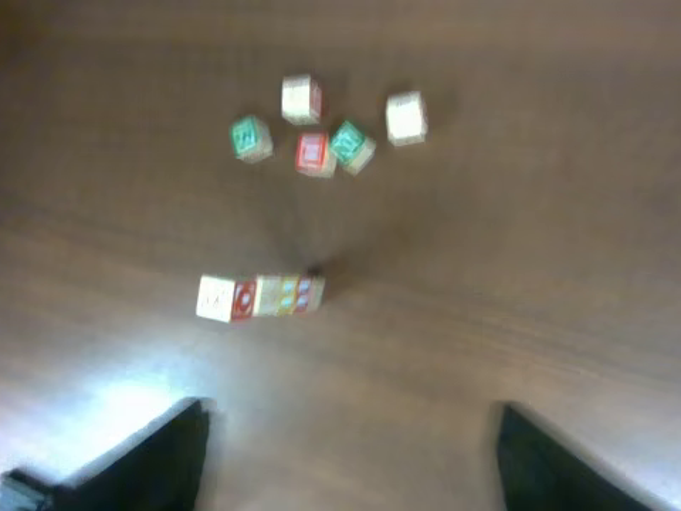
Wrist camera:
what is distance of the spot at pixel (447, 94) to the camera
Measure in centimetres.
The depth is 43.8cm.
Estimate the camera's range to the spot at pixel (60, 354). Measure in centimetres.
It's 60.6cm away.
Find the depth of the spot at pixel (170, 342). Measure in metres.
0.543m.
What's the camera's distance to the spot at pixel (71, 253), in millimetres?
Approximately 605mm.
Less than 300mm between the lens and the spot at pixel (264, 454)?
No
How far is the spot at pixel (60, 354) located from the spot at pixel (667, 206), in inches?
~27.5in
